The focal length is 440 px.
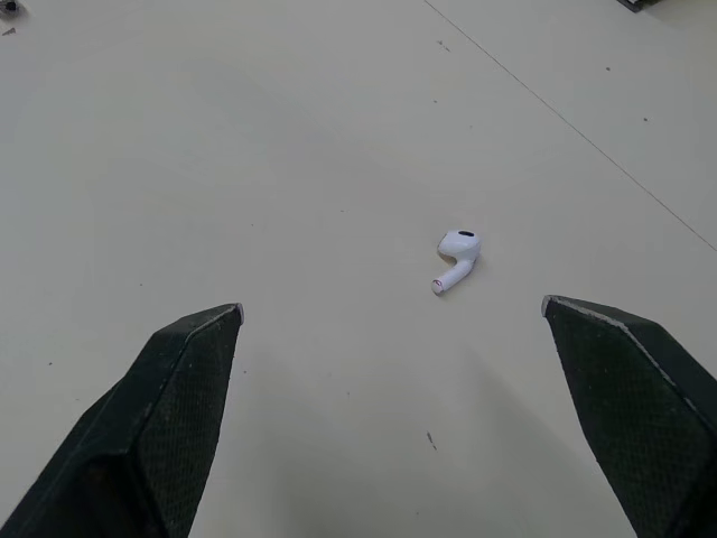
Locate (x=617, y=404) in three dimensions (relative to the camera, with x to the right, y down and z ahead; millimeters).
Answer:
(45, 23, 75)

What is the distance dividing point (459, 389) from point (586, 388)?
2.70 inches

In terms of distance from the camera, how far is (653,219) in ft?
0.722

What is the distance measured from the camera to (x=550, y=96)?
9.96 inches

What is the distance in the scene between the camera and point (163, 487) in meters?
0.062

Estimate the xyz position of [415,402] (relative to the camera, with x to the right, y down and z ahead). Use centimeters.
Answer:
(1.9, 4.4, 14.7)

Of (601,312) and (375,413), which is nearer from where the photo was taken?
(601,312)

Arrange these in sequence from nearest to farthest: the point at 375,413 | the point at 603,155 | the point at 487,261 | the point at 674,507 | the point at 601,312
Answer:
the point at 674,507 < the point at 601,312 < the point at 375,413 < the point at 487,261 < the point at 603,155

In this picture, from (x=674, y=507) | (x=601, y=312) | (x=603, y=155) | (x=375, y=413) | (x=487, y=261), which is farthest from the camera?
(x=603, y=155)

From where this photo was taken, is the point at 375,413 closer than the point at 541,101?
Yes

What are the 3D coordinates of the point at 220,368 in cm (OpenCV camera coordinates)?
(-2.8, 2.0, 8.8)

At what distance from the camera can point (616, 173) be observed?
9.11 inches

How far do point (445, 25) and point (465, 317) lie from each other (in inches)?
7.81

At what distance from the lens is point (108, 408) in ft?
0.201

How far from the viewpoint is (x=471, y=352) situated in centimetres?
16.1

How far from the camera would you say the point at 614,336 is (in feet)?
0.249

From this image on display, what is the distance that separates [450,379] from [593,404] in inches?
2.88

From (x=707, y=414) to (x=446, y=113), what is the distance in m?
0.200

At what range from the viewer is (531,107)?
246 millimetres

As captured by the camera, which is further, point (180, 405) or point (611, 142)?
point (611, 142)

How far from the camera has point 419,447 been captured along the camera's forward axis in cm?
13.7

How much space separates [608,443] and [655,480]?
0.038ft
